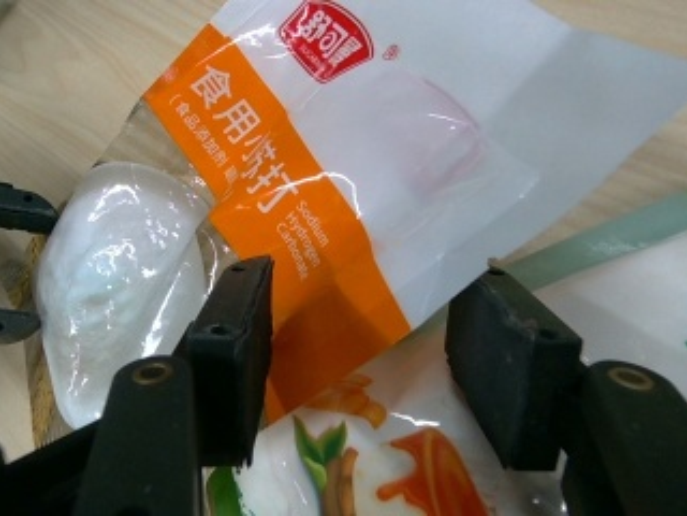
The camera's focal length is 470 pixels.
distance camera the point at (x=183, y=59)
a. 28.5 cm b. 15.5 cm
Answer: b. 15.5 cm
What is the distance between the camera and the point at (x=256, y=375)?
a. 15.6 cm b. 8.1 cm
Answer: b. 8.1 cm
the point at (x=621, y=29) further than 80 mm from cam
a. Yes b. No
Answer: a. Yes
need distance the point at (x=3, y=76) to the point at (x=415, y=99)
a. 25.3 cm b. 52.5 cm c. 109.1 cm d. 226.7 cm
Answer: a. 25.3 cm
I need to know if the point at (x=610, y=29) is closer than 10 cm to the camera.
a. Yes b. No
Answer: b. No
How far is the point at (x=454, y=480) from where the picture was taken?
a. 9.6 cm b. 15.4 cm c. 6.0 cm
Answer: a. 9.6 cm
